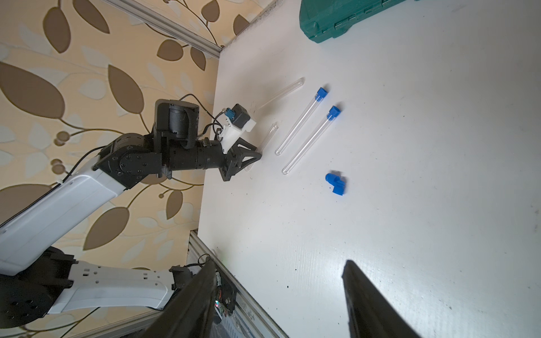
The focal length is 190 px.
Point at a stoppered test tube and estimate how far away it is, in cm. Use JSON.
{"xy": [335, 111], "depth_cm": 31.3}
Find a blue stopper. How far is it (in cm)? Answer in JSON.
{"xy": [322, 93], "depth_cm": 33.9}
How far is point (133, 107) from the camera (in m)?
0.634
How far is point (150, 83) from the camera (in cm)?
65.6
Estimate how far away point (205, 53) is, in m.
0.758
